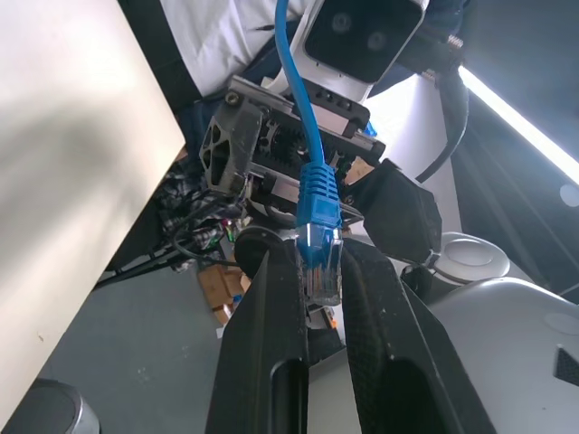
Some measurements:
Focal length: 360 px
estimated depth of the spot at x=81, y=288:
10.0 in
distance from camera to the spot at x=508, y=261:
11.8 in
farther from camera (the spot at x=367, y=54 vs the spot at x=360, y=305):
The spot at x=367, y=54
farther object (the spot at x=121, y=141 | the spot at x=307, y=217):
The spot at x=121, y=141
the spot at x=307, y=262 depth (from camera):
3.7 in
